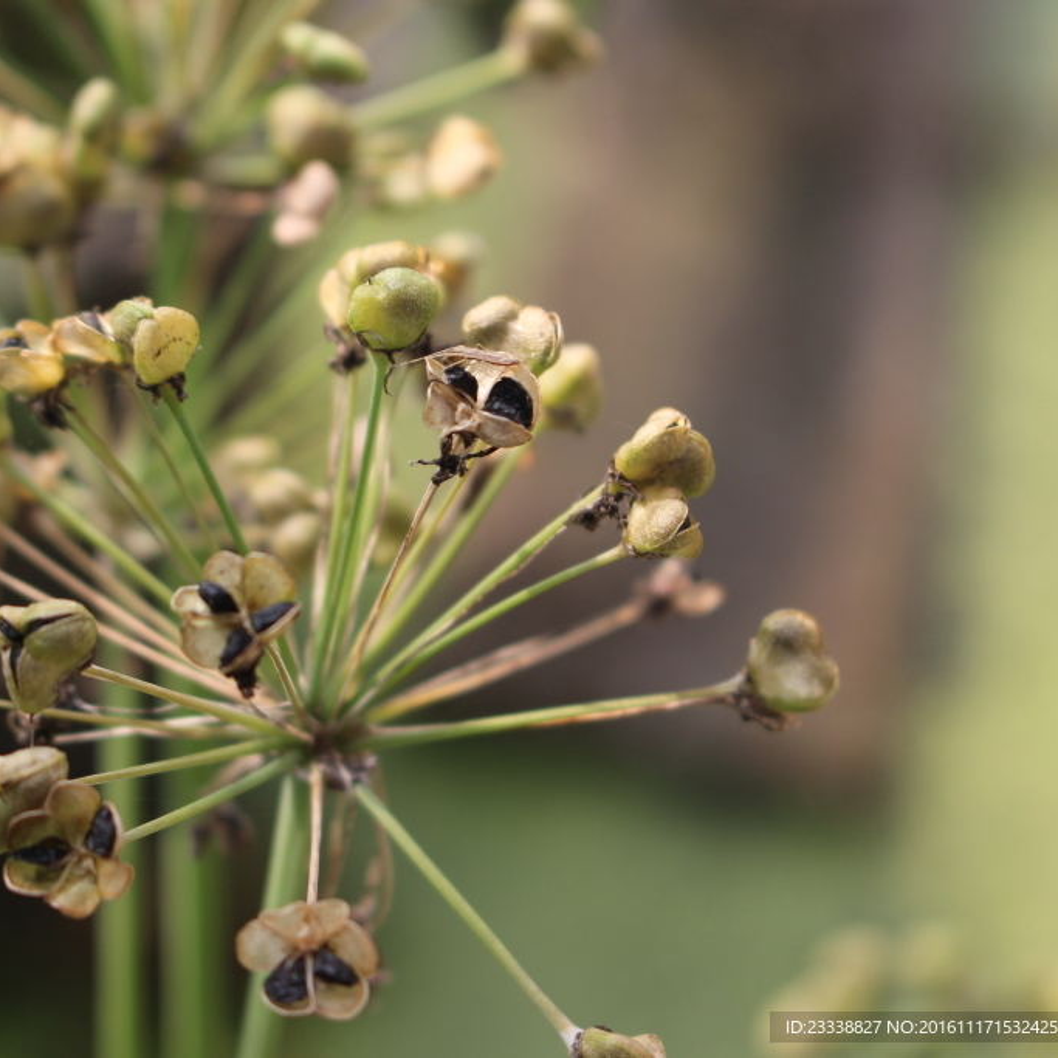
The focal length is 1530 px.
[request] In this picture, how far from the camera is the seed pod cluster at (x=50, y=831) in inches?
[reply] 2.6
[request] In this picture, how far from the camera is the surface at (x=936, y=634) in inches?
[reply] 7.2
[request] In this picture, how far from the camera is the dried seed capsule at (x=309, y=959) in inches?
[reply] 2.6
[request] In this picture, how far from the camera is the green plant stem at (x=547, y=716) in inches?
[reply] 2.9
